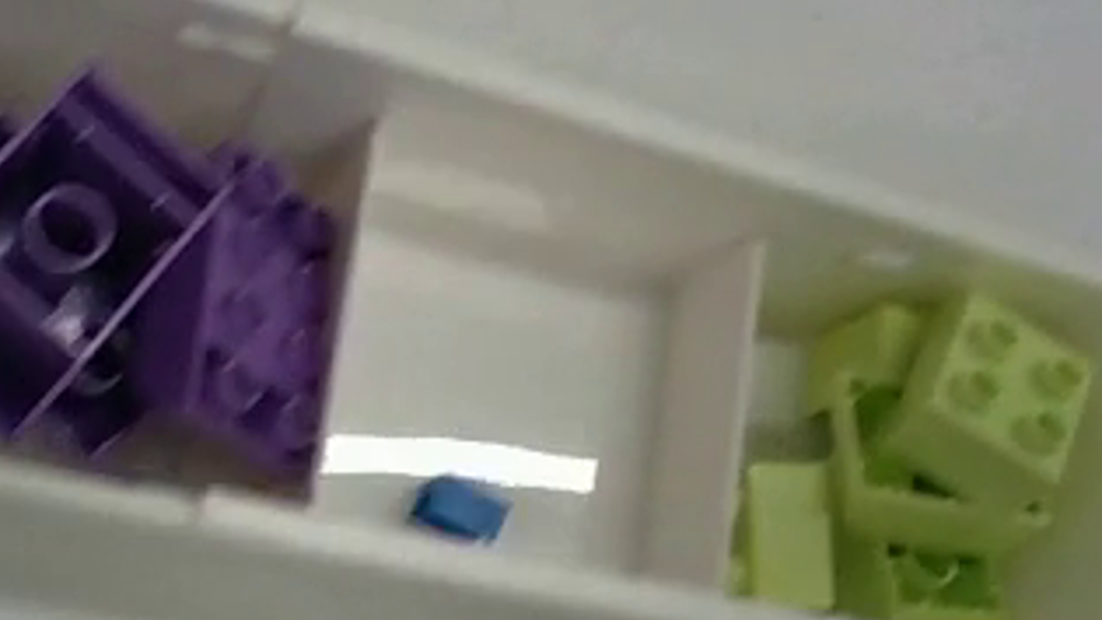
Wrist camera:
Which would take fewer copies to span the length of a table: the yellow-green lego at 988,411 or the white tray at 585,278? the white tray
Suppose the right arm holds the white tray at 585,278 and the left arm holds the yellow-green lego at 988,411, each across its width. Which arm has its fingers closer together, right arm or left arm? left arm
